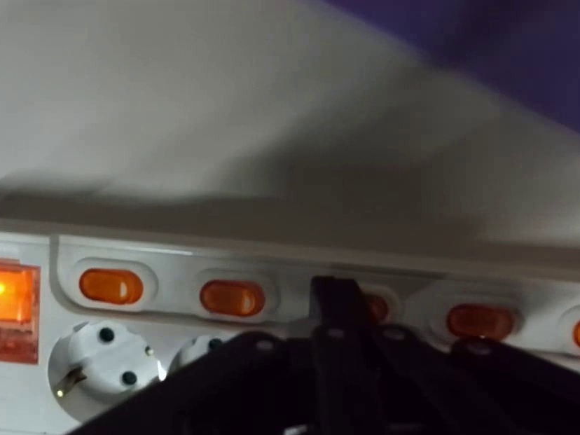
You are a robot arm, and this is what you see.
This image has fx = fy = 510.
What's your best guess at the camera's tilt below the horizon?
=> ~85 deg
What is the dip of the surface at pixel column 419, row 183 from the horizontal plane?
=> ~0 deg
